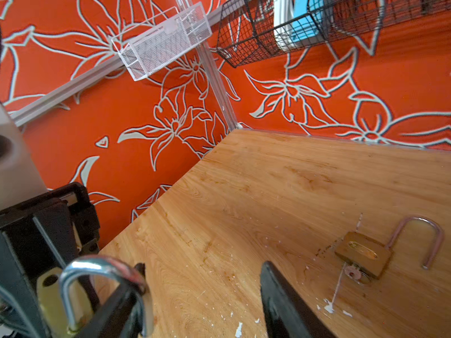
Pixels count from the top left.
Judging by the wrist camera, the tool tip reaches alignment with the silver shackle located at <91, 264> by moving up.
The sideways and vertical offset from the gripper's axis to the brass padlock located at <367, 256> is 252mm right and 162mm down.
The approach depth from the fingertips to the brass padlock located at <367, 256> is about 133mm.
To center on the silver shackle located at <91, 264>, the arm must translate left.
